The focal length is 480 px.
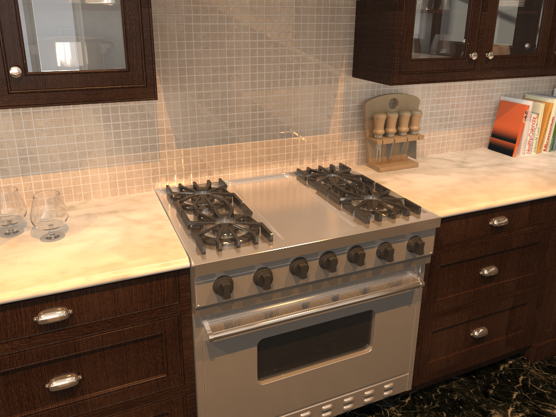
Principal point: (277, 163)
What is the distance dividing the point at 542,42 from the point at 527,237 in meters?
0.90

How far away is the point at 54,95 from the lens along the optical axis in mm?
1464

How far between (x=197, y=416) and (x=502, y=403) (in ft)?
4.40

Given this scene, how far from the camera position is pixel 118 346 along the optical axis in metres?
1.46

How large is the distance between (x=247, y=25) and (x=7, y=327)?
1340 mm

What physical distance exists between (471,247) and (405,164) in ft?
1.67

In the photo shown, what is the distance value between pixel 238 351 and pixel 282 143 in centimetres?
92

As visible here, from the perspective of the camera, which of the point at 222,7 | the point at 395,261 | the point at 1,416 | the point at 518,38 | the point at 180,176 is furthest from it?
the point at 518,38

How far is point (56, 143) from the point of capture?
1.78 m

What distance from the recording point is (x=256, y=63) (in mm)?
2004

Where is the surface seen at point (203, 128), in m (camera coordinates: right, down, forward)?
(-0.31, -0.14, 1.99)

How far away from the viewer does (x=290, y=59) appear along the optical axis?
6.75ft

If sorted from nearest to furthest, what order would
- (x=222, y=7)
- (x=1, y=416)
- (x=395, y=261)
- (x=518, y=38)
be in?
(x=1, y=416)
(x=395, y=261)
(x=222, y=7)
(x=518, y=38)

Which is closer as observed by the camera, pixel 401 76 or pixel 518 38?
pixel 401 76

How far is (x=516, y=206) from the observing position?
1991 millimetres

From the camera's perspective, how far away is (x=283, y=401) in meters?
1.75

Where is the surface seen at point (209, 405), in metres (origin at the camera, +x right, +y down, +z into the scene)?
(-0.23, 0.82, 1.63)

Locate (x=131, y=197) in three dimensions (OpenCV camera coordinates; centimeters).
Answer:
(-58, 14, 192)

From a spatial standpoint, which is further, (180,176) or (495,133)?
(495,133)

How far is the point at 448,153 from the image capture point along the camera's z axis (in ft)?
8.35

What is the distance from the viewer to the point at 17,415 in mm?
1391

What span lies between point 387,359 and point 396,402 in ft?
1.06

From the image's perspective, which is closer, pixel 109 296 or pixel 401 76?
pixel 109 296
